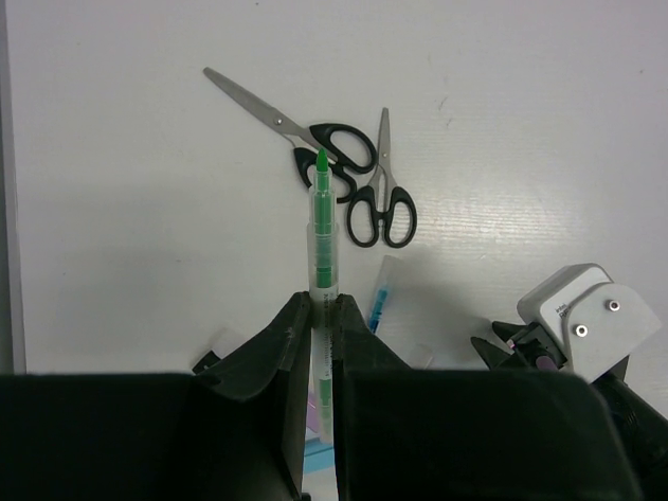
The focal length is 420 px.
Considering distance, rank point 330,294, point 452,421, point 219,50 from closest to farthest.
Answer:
1. point 452,421
2. point 330,294
3. point 219,50

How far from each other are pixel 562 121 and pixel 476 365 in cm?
22.7

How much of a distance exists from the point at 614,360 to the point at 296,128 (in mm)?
267

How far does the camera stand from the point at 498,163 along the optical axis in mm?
354

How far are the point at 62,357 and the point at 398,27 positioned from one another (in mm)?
393

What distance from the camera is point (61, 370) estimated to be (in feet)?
1.132

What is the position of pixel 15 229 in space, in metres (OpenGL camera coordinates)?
(-0.263, 0.017, -0.340)

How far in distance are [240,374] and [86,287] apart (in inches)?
12.80

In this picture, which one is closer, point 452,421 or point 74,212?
point 452,421

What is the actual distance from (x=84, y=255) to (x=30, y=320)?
0.071m

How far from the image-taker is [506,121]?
35.2cm

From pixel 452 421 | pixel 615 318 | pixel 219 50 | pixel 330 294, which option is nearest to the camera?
pixel 452 421

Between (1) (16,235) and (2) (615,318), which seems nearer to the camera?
(2) (615,318)

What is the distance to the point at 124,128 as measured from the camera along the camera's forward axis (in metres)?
0.336

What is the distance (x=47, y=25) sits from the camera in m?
0.328

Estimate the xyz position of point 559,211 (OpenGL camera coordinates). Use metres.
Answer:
(0.199, 0.035, -0.360)

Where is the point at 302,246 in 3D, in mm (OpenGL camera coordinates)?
(-27, 4, -349)

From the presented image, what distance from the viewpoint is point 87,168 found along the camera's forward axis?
33.6 cm

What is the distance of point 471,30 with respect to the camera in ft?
1.132

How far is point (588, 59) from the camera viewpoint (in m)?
0.352

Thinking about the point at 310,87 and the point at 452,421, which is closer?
the point at 452,421

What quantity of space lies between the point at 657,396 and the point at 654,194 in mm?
188

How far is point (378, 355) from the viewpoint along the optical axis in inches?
3.46
